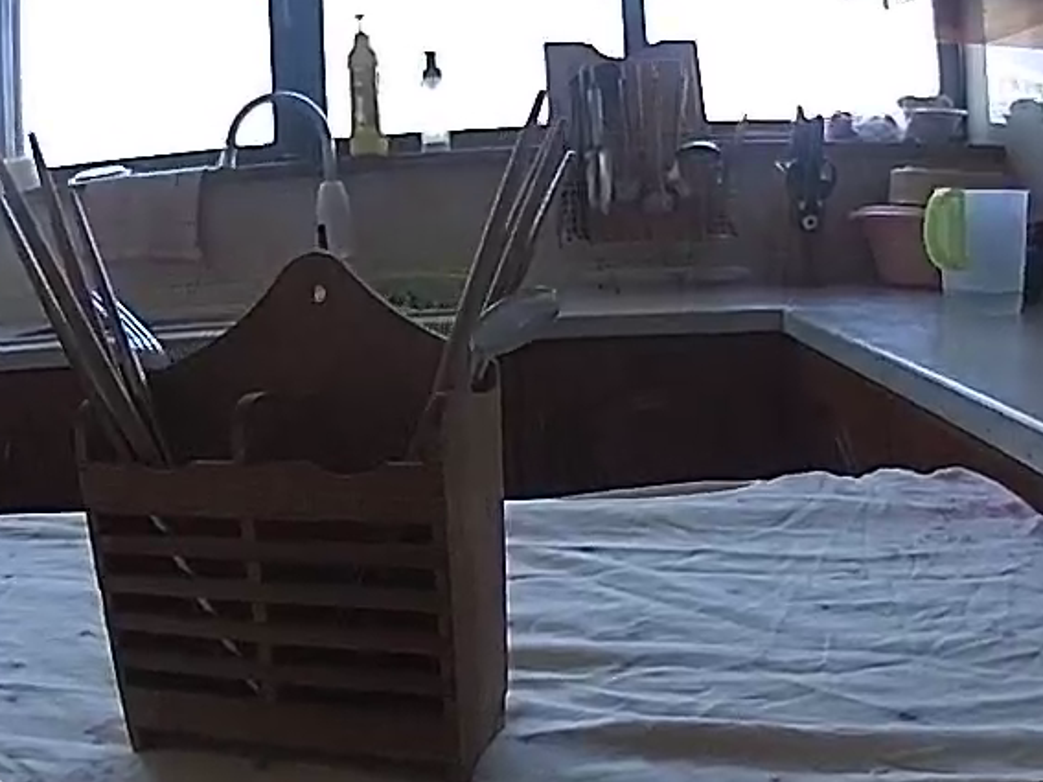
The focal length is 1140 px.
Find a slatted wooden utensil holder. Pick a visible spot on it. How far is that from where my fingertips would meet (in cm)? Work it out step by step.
Where the fingertips would meet: pixel (505, 768), depth ≈ 12.9 cm
Slatted wooden utensil holder: pixel (304, 591), depth ≈ 39.0 cm
Ahead = object depth - fingertip depth = 39.0 - 12.9 = 26.1 cm
Right of the fingertips ≈ -6.8 cm
Down from the fingertips ≈ 1.1 cm
Total distance = √(ahead² + right² + down²) = √(26.1² + (-6.8)² + 1.1²) = 27.0 cm
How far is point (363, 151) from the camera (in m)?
1.982
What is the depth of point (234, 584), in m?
0.398
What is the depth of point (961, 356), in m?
0.966
